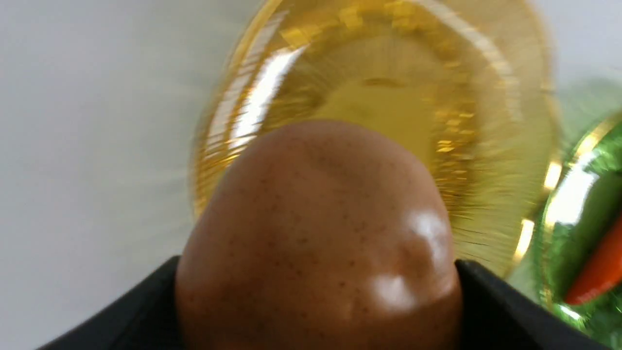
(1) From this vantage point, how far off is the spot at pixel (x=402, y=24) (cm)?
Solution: 27.8 cm
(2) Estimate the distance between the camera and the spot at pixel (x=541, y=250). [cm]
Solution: 34.2 cm
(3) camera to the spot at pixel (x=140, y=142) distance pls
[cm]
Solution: 25.0 cm
